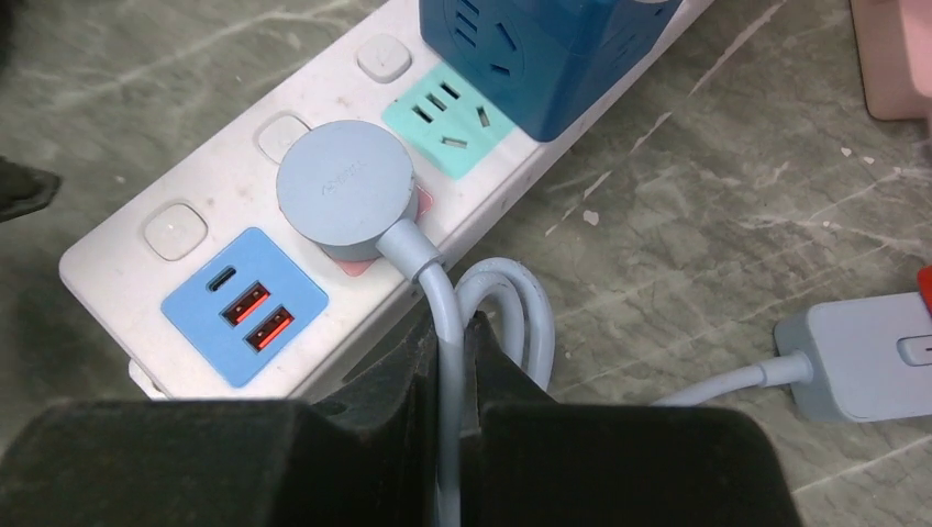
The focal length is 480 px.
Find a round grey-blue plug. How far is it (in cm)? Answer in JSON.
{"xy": [344, 186], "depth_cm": 12.4}
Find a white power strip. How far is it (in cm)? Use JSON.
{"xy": [146, 249], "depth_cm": 13.4}
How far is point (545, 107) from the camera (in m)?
0.136
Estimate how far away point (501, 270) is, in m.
0.146
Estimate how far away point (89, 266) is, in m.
0.132
